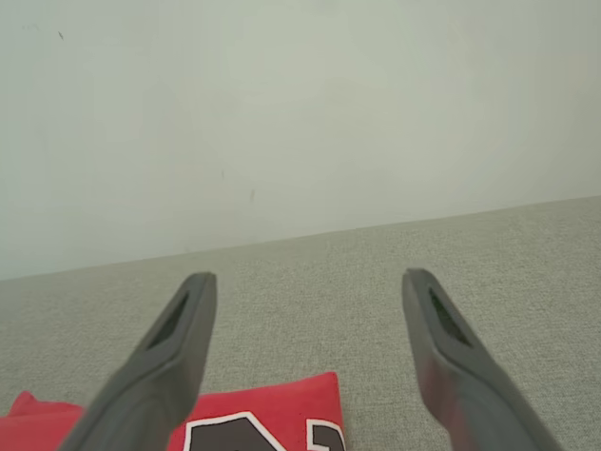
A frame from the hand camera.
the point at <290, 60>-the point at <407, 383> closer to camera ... The point at <407, 383>.
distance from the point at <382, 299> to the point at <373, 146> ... 12.2 inches.
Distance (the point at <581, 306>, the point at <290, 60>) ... 16.7 inches.
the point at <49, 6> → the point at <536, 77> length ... 23.3 inches.
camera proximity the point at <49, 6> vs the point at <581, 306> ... The point at <581, 306>.
